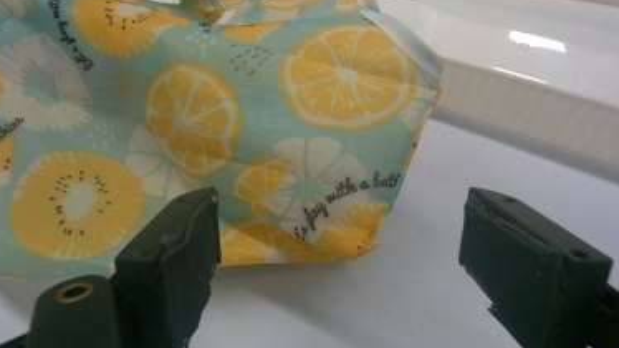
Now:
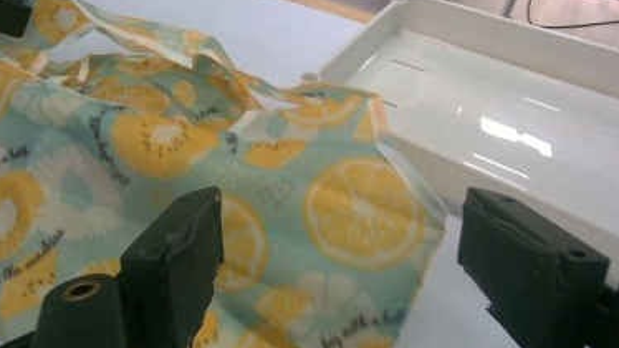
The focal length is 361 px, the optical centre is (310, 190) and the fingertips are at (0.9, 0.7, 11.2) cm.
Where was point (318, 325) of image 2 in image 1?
[300, 194]
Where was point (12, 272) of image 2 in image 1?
out of view
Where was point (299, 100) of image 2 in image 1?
out of view
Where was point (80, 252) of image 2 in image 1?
[41, 142]
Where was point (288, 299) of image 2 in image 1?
[266, 172]
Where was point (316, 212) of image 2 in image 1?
[296, 80]
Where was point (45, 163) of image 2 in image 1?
[5, 53]
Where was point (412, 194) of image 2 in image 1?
[403, 52]
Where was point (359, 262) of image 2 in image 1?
[344, 124]
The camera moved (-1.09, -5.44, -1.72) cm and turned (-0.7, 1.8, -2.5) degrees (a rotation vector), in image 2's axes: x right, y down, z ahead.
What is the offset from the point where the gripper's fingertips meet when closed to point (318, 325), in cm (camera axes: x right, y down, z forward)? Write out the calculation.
In image 1: (300, 194)
Lens distortion: small
Without the rotation = (300, 194) rotated by (0.7, -1.8, 2.5) degrees = (289, 189)
Parallax in y = 189 − 325 = -136 px
Pixels from centre = 189 − 190 = -1 px
Depth = (focal length × move down − pixels from centre × move ahead) ÷ parallax = (361 × (-5.44) − (-1) × (-1.72)) ÷ (-136) = (-1963.84 − 1.72) ÷ (-136) = -1965.56 ÷ (-136) = 14.5 cm
Right of the camera = (x − centre x) × depth ÷ focal length = (318 − 310) × 14.5 ÷ 361 = 0.3 cm
Down from the camera = (y − centre y) × depth ÷ focal length = (325 − 190) × 14.5 ÷ 361 = 5.4 cm
Offset = (right, down, depth) − fingertips = (0.3, 5.4, 14.5) − (0.9, 0.7, 11.2) = (-0.6, 4.7, 3.3) cm
Between the fingers? no
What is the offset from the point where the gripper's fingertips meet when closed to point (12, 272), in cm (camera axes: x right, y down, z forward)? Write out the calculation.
In image 1: out of view, so can't triangulate
Depth by eye ≈ 15.0 cm
Right of the camera = (x − centre x) × depth ÷ focal length = (12 − 310) × 15.0 ÷ 361 = -12.4 cm
Down from the camera = (y − centre y) × depth ÷ focal length = (272 − 190) × 15.0 ÷ 361 = 3.4 cm
Offset = (right, down, depth) − fingertips = (-12.4, 3.4, 15.0) − (0.9, 0.7, 11.2) = (-13.3, 2.7, 3.8) cm
Between the fingers? no
